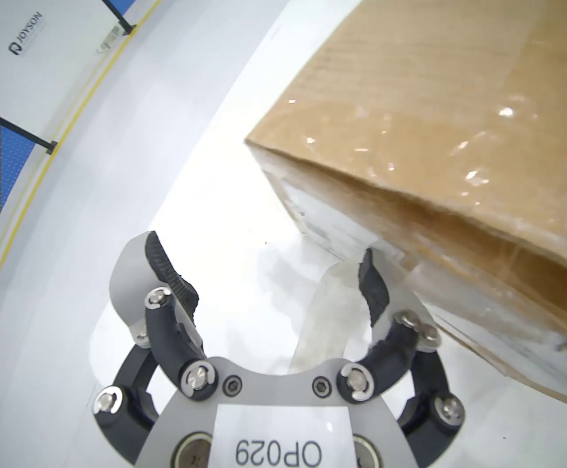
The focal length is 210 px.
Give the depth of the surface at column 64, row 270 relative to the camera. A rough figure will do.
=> The camera is 132 cm from the surface at column 64, row 270.
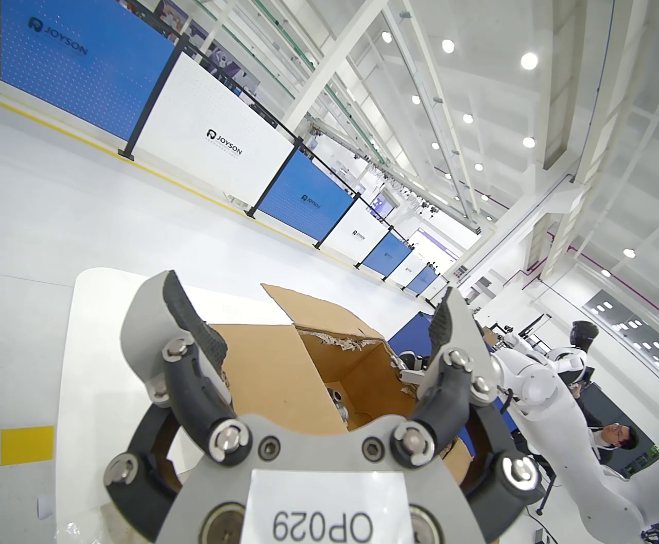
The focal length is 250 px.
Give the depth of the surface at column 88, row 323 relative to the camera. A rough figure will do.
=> The camera is 32 cm from the surface at column 88, row 323.
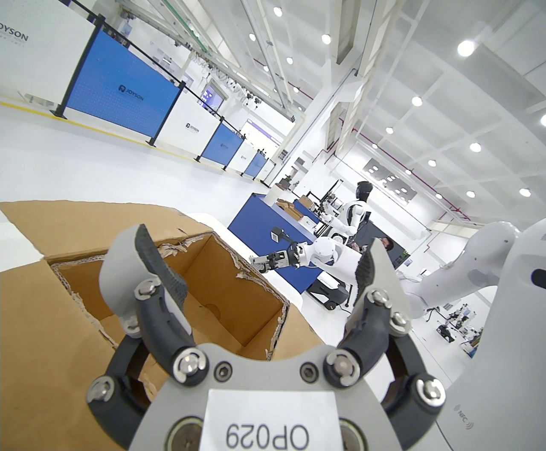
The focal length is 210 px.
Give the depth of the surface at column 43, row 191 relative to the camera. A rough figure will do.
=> The camera is 122 cm from the surface at column 43, row 191.
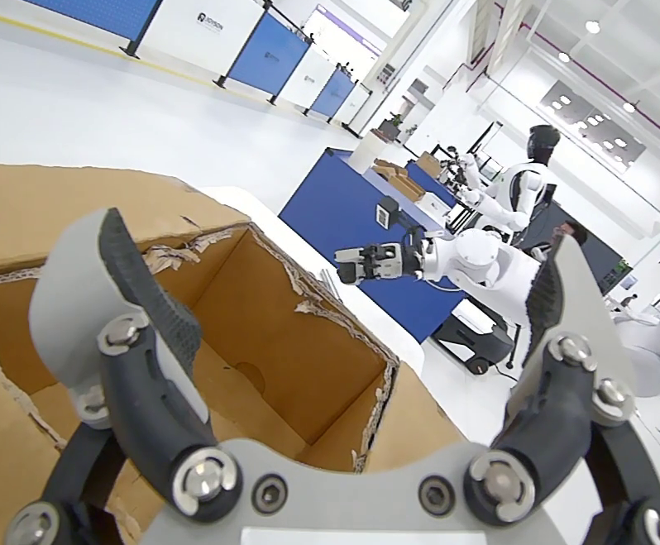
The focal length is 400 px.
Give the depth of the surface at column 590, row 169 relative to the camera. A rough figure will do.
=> The camera is 662 cm from the surface at column 590, row 169.
